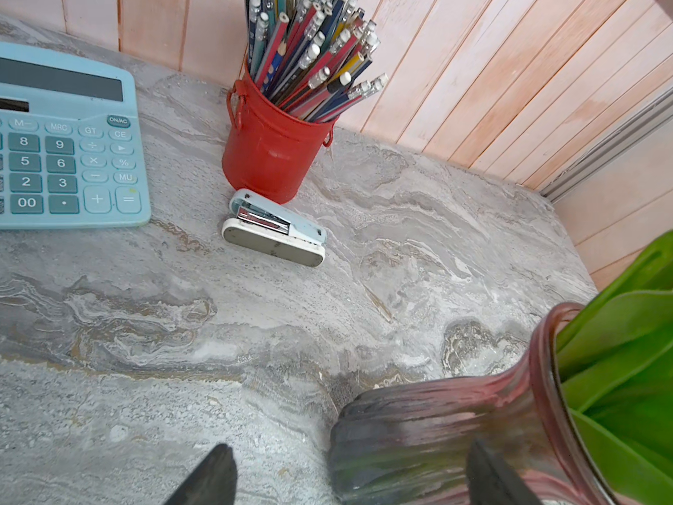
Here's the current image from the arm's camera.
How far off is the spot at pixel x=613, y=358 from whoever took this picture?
11.9 cm.
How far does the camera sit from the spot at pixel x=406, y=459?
20.4 cm.
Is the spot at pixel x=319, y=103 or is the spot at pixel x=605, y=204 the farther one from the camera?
The spot at pixel x=605, y=204.
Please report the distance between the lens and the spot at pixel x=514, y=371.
16.1 cm.
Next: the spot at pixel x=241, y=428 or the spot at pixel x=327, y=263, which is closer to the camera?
The spot at pixel x=241, y=428.
